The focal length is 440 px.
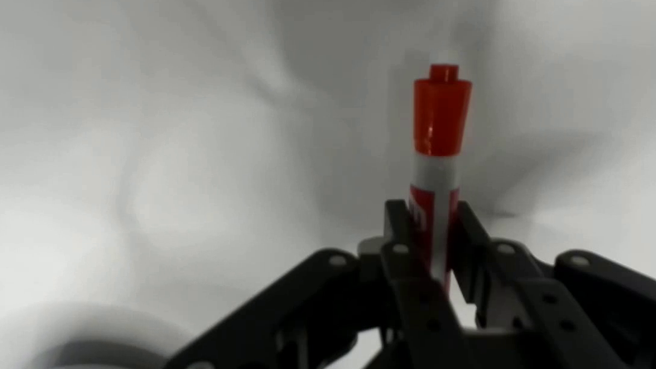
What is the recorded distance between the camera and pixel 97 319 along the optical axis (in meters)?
0.24

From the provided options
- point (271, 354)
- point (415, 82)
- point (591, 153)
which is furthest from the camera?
point (591, 153)

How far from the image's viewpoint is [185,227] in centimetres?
20.8

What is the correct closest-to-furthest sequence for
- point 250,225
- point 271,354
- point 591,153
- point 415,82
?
point 271,354 < point 415,82 < point 591,153 < point 250,225

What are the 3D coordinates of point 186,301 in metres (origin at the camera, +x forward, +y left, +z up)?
(0.227, 0.071, -0.059)

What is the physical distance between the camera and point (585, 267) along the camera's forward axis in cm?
11.4

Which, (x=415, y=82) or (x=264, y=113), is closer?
(x=415, y=82)

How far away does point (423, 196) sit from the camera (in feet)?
0.49

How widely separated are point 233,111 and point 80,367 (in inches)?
6.08

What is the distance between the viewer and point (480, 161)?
0.17 meters

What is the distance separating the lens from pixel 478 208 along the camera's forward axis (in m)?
0.18

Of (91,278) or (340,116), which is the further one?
(91,278)

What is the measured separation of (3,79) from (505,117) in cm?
20.4

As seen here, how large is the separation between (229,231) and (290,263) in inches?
1.24

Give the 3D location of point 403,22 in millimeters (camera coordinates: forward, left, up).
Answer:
(157, -27, 58)

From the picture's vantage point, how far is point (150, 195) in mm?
203

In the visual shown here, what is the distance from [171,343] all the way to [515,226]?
18.6cm

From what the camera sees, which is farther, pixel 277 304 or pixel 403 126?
pixel 403 126

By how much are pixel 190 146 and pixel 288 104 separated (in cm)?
4.7

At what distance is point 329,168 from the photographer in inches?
7.29

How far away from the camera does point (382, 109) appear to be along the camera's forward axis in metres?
0.17

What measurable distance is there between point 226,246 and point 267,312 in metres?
0.12

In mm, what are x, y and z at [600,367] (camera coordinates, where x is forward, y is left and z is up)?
(73, -46, -31)
